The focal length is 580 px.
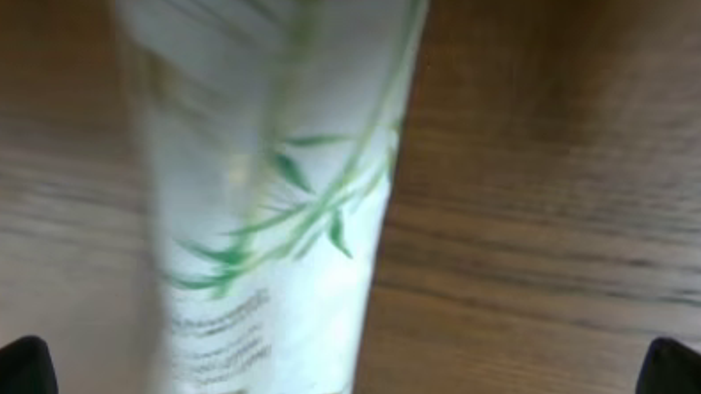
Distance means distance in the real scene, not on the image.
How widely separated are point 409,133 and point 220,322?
3.42 inches

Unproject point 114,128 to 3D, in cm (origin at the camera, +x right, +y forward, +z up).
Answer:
(-6.8, 16.4, 2.0)

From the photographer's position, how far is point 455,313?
0.519ft

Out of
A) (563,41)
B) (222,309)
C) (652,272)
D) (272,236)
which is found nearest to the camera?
(563,41)

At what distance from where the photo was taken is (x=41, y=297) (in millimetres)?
232

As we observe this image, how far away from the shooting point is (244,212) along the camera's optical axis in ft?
0.50

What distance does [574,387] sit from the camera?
15.9cm

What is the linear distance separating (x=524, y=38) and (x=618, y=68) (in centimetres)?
1.8

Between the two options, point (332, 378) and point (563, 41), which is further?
point (332, 378)

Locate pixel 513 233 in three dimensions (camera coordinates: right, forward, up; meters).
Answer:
(0.039, 0.138, -0.008)

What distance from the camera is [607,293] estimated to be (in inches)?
5.45

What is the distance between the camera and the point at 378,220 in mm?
148

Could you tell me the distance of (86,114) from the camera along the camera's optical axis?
0.17 metres

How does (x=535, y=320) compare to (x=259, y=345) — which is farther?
(x=259, y=345)

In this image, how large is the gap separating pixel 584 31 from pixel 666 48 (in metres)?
0.01

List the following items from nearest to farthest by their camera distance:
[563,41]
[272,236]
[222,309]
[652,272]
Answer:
[563,41], [652,272], [272,236], [222,309]

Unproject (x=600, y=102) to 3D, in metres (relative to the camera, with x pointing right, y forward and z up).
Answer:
(0.050, 0.114, 0.019)

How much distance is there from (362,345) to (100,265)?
0.323 ft

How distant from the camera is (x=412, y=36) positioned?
0.12 metres

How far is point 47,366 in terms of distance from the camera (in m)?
0.10

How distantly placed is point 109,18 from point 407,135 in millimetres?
82

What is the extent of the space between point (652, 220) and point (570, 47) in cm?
4.3
